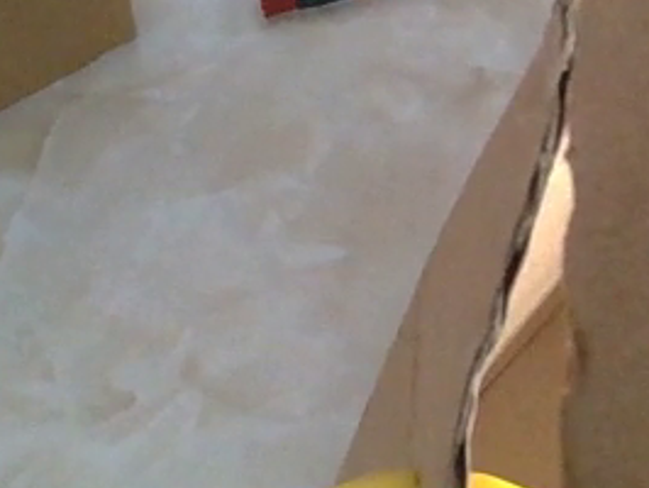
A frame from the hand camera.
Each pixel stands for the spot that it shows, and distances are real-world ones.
| pixel (345,330) to pixel (333,162) dist | 6 cm |
| farthest of pixel (425,108) and pixel (128,355) | Pixel (425,108) |
| pixel (333,162) observed depth | 29 cm |
| depth to pixel (172,347) | 26 cm |
| sensor-to-pixel (345,330) distance | 27 cm |
